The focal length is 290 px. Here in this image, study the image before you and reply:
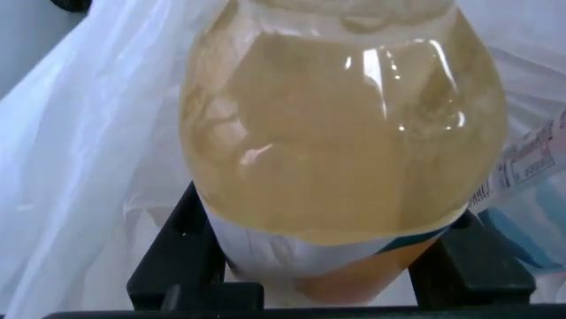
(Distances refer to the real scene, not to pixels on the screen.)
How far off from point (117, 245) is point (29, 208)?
5.4 centimetres

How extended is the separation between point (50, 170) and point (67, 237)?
4.2 cm

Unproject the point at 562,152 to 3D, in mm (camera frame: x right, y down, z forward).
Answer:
(99, -2, 101)

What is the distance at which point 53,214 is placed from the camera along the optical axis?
0.564 ft

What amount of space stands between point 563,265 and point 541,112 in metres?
0.149

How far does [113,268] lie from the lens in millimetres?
187

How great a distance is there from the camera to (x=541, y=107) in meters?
0.217

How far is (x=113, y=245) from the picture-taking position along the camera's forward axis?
0.623ft

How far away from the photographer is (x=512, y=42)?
0.247 meters

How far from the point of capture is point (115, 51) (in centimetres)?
21.3

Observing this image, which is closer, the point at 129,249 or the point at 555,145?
the point at 555,145

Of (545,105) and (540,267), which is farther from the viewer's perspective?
(545,105)

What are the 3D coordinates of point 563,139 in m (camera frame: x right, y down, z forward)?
(0.101, -0.007, 0.102)

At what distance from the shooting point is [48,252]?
166 mm

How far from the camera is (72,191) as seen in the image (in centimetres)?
17.7

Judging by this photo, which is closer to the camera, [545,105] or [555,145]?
[555,145]

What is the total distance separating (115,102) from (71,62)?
5.0cm
